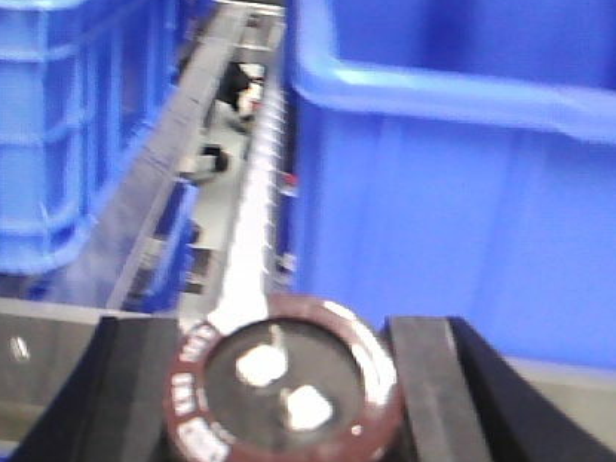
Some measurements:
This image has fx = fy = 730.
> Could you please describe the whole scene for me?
A round, dark-faced object with a reddish-brown rim and pale markings is at the bottom, between dark gripper fingers. Behind it are blue plastic containers on either side of a pale metal bar. Some blurry, darker items can be seen in the gap further back.
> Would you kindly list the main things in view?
Blue plastic bins, metal bars, dark gripper fingers, round reddish-brown-rimmed object
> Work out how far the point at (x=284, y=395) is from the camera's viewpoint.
~8.9 cm.
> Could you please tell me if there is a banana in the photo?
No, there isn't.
